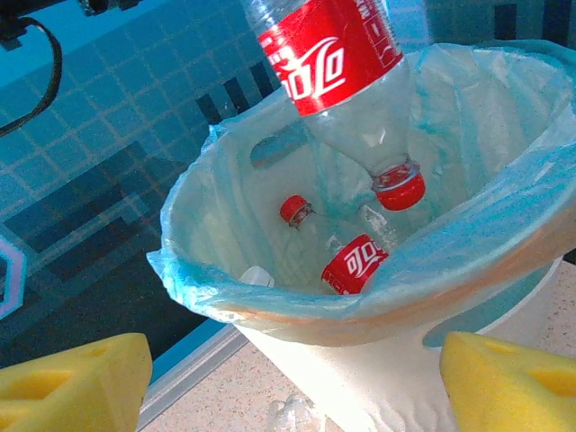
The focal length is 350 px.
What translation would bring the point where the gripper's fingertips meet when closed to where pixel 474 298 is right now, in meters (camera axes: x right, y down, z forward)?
(0.068, -0.005, 0.038)

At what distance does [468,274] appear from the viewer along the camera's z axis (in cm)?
12.7

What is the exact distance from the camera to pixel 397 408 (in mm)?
204

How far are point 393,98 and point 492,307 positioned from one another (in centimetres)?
11.1

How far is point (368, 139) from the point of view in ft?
0.622

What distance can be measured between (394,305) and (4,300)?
0.488 meters

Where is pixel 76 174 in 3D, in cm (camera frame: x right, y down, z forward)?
(-25.0, -5.3, 41.0)

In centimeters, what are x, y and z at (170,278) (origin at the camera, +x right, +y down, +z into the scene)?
(-6.3, 3.1, 18.8)

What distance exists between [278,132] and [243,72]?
0.617 ft

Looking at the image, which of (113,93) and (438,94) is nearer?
(438,94)

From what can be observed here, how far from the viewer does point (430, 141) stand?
315 mm

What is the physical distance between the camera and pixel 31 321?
447 millimetres

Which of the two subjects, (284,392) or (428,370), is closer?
(428,370)

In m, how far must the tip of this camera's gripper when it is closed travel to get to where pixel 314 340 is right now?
0.046

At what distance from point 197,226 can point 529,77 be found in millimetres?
239

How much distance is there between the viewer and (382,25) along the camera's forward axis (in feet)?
0.556

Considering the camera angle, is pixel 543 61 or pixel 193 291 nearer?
pixel 193 291

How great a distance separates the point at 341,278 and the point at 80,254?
1.121ft

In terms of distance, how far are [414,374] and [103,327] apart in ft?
1.545

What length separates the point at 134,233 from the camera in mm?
474

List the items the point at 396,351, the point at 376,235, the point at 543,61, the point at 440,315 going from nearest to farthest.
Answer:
the point at 440,315, the point at 396,351, the point at 543,61, the point at 376,235

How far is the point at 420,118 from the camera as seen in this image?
0.300m

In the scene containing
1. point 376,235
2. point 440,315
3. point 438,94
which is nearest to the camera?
point 440,315

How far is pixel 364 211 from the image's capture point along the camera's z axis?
1.245 ft

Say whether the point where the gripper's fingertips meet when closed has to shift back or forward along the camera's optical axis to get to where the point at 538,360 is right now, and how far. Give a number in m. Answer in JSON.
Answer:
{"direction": "back", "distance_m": 0.021}

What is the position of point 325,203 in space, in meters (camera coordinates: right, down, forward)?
(0.038, -0.017, 0.376)

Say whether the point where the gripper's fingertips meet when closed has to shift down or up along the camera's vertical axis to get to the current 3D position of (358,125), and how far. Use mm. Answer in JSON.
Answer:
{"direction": "up", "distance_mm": 84}
